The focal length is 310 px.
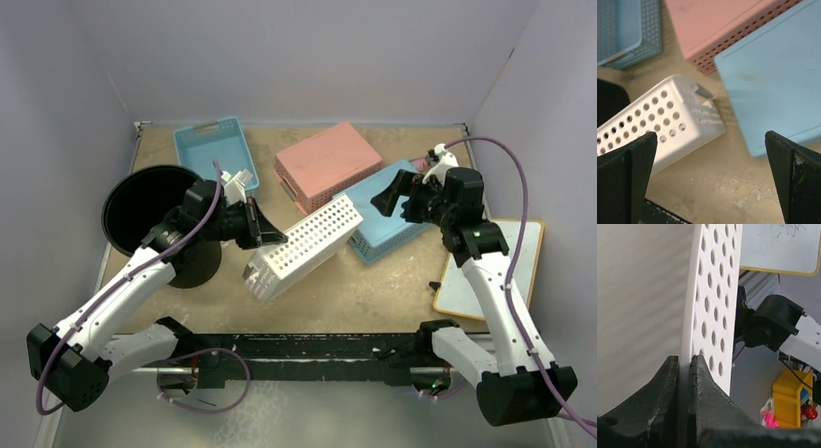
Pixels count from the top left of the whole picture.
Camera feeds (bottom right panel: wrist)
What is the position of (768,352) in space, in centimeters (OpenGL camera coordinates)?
(16.0, -4.3, -84.4)

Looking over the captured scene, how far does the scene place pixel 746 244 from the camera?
57.1 centimetres

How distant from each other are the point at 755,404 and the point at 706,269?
699mm

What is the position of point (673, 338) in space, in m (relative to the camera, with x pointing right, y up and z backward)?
(-0.025, -0.001, -0.220)

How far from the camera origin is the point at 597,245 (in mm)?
272

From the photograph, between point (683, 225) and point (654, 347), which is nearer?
point (654, 347)

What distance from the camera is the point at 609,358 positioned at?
23.4cm

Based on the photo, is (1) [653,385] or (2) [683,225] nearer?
(1) [653,385]

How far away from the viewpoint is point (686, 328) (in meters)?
0.139

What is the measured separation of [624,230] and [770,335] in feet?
1.022

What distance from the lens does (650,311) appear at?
234 millimetres

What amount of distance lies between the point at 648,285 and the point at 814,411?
32.99 inches

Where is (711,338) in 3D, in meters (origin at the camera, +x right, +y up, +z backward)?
(0.001, -0.001, -0.164)

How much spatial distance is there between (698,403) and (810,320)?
464mm

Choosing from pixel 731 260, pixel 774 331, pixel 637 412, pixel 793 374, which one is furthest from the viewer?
pixel 793 374

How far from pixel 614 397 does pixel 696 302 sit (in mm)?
115

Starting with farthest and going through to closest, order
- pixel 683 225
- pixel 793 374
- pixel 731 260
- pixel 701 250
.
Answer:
pixel 793 374, pixel 683 225, pixel 731 260, pixel 701 250

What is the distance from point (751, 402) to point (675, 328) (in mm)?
617

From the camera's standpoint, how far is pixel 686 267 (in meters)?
0.236

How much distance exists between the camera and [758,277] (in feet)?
2.362

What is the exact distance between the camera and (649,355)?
8.82 inches

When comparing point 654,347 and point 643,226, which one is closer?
point 654,347

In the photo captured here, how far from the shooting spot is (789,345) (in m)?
0.509
